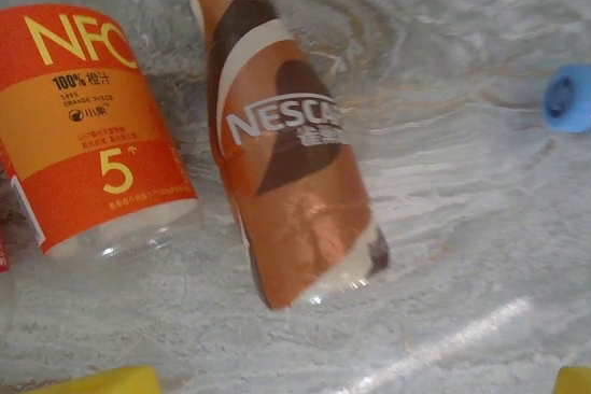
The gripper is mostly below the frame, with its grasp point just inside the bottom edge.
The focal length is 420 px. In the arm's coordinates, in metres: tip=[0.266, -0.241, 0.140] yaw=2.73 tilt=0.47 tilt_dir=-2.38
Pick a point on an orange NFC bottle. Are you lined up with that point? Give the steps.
Orange NFC bottle: at (90, 134)
Spot straight below the gripper: (308, 296)
Offset right in the image ≈ -0.077 m
Offset up in the image ≈ 0.067 m
Image right, in the arm's axes = (cos(yaw), sin(yaw)) = (cos(2.73), sin(2.73)) = (-0.916, 0.400)
Image up, in the arm's axes = (-sin(yaw), cos(yaw)) = (-0.400, -0.916)
Move = offset right × image right + offset up × image up = -0.077 × (-0.916, 0.400) + 0.067 × (-0.400, -0.916) = (0.044, -0.092) m
Target = tip + move = (0.266, -0.241) + (0.044, -0.092) = (0.310, -0.333) m
Length of the move = √(0.044² + (-0.092)²) = 0.102 m
Lined up (within 0.02 m)? 0.102 ≥ 0.02, so no
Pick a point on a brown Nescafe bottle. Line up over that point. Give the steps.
Brown Nescafe bottle: at (285, 155)
Spot straight below the gripper: (308, 296)
Offset right in the image ≈ -0.012 m
Offset up in the image ≈ 0.061 m
Image right, in the arm's axes = (cos(yaw), sin(yaw)) = (cos(2.73), sin(2.73)) = (-0.916, 0.400)
Image up, in the arm's axes = (-sin(yaw), cos(yaw)) = (-0.400, -0.916)
Move = offset right × image right + offset up × image up = -0.012 × (-0.916, 0.400) + 0.061 × (-0.400, -0.916) = (-0.013, -0.061) m
Target = tip + move = (0.266, -0.241) + (-0.013, -0.061) = (0.253, -0.302) m
Length of the move = √((-0.013)² + (-0.061)²) = 0.062 m
Already lined up (within 0.02 m)? 0.062 ≥ 0.02, so no
